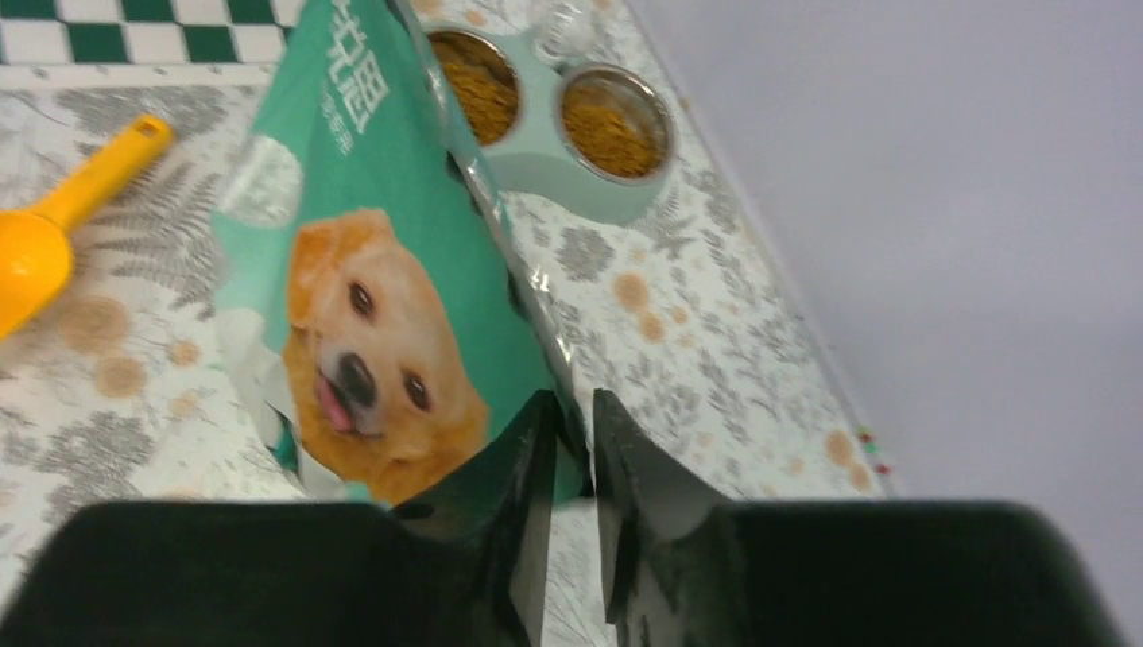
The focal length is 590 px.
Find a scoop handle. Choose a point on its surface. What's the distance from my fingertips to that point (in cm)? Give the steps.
Where the fingertips would meet: pixel (573, 402), depth ~ 14.9 cm
Scoop handle: pixel (93, 185), depth ~ 38.7 cm
Forward = object depth - fingertip depth = 38.7 - 14.9 = 23.8 cm
Right of the fingertips ~ -32.4 cm
Down from the fingertips ~ -11.6 cm
Distance = sqrt(forward**2 + right**2 + down**2) = sqrt(23.8**2 + (-32.4)**2 + (-11.6)**2) = 41.8 cm
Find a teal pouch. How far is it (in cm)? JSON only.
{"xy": [387, 353], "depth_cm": 19.7}
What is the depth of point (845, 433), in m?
0.648
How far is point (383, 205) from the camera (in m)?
0.181
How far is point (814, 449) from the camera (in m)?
0.623
